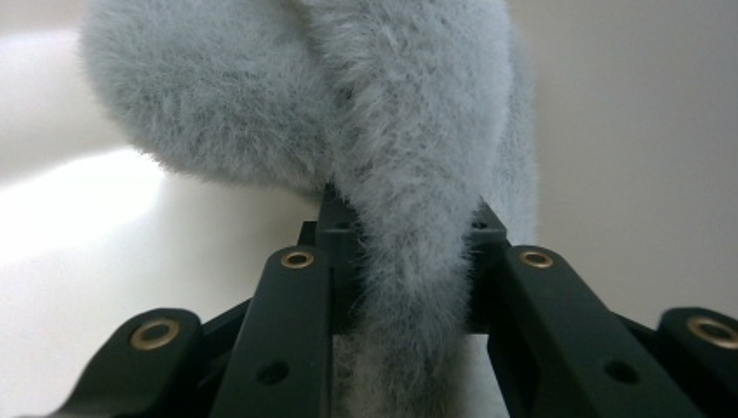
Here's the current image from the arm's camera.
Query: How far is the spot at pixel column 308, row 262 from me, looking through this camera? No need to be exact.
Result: 3 in
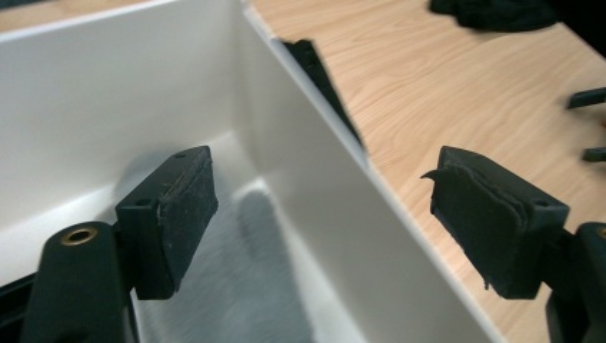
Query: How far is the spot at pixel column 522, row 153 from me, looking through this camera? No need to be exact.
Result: 14 in
